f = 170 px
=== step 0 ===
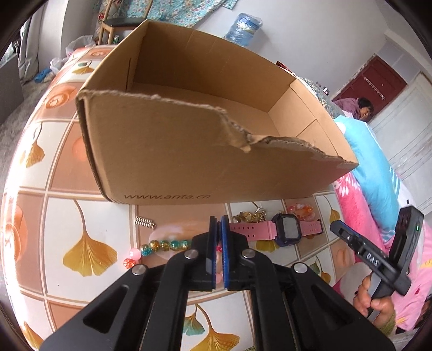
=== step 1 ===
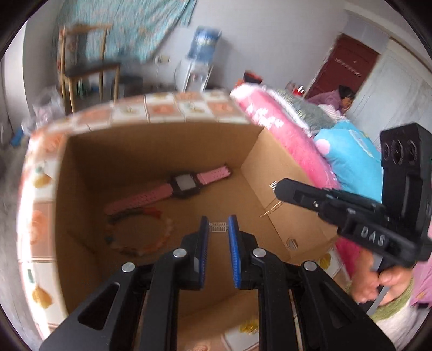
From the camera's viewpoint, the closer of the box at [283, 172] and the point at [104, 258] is the point at [104, 258].
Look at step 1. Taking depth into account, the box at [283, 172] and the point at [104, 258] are 0.306 m apart.
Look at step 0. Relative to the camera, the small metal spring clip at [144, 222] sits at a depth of 0.143 m.
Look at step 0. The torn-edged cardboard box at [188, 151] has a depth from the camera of 0.088 m.
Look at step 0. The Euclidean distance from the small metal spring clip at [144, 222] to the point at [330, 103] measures 0.907 m.
